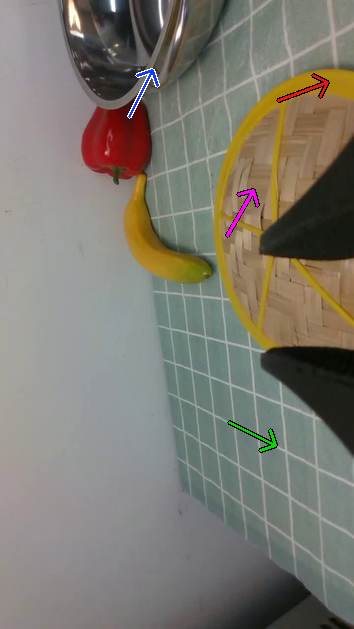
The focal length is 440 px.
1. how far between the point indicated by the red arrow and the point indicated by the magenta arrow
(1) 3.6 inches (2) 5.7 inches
1
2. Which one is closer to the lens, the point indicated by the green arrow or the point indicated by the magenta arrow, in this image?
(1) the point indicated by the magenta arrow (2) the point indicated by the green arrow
1
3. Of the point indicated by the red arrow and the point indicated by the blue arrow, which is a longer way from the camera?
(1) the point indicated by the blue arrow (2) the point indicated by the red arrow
1
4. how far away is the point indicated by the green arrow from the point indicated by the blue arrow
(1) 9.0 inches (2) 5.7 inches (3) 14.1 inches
3
